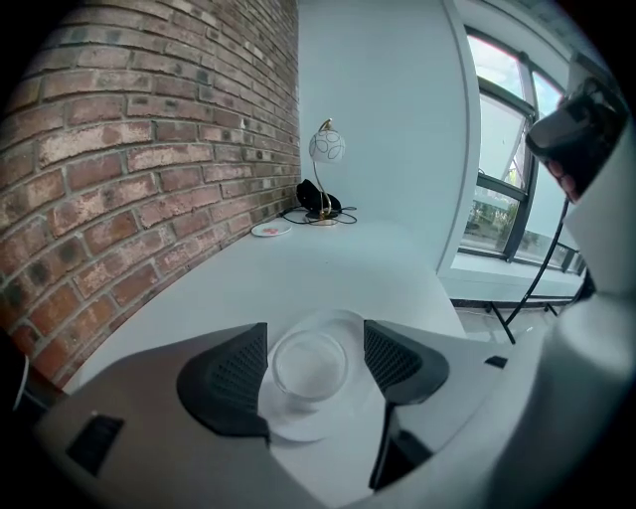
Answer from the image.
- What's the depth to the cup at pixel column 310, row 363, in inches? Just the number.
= 6.2
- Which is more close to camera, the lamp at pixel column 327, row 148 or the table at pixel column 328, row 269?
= table
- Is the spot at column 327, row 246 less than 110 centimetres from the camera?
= Yes.
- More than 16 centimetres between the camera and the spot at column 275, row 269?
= Yes.
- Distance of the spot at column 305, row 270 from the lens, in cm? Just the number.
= 33.6
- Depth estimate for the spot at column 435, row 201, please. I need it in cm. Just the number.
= 80.5
